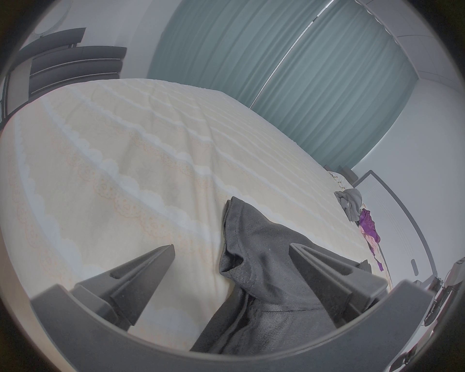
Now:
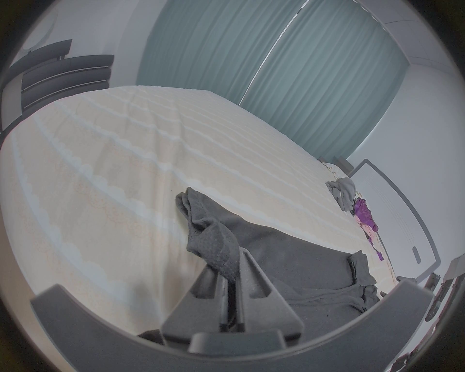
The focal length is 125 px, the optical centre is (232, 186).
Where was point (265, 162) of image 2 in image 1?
[285, 170]
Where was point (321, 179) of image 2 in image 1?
[330, 188]
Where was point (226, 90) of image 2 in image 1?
[238, 92]
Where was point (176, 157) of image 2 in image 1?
[210, 160]
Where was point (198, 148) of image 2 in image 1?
[228, 152]
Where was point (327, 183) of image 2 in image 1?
[335, 193]
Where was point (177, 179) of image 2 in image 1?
[216, 186]
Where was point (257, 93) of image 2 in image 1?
[269, 98]
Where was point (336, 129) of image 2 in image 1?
[344, 139]
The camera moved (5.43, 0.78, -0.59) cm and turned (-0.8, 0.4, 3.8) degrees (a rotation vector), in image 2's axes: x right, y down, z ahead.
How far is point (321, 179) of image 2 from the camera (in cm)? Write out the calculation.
Match in image 1: (330, 188)
Lens distortion: too large to triangulate
Estimated depth ≈ 64.8 cm
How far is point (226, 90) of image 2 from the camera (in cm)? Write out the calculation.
Match in image 1: (238, 92)
Lens distortion: too large to triangulate
Estimated depth ≈ 124.4 cm
